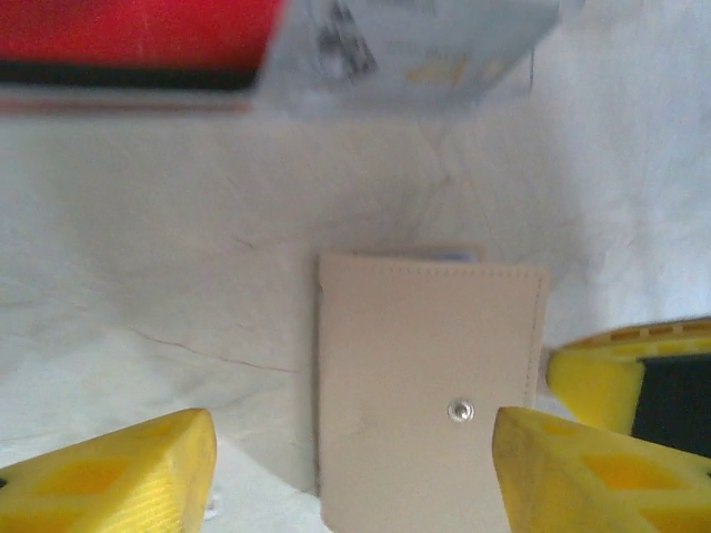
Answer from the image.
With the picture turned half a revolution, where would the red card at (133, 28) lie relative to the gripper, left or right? right
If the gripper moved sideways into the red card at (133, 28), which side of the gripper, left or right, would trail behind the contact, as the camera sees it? right
